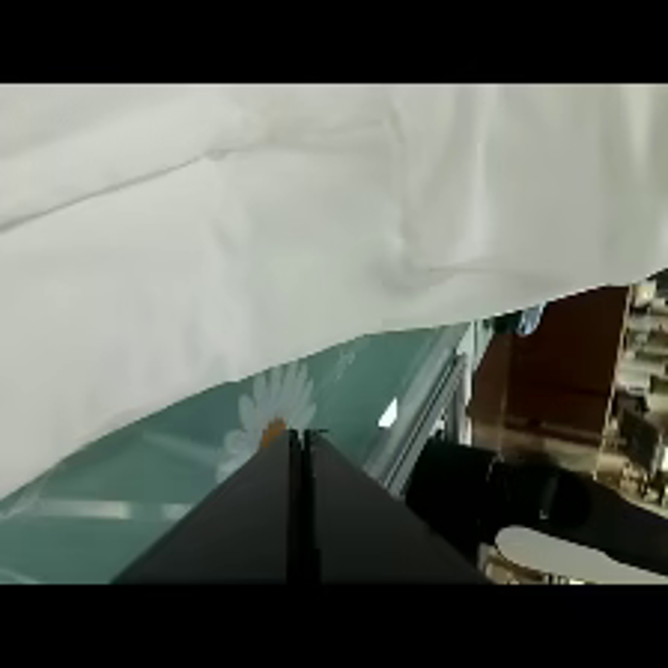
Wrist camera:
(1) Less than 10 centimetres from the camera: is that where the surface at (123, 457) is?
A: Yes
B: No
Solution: B
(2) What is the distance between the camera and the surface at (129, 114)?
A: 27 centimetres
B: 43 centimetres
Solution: A
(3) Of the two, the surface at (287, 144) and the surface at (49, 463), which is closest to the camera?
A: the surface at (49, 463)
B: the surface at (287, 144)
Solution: A
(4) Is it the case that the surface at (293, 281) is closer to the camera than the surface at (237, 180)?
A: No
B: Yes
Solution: A
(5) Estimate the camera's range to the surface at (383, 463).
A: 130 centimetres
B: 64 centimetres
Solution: B
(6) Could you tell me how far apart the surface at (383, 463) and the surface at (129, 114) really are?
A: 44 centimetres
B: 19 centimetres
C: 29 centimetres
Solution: A
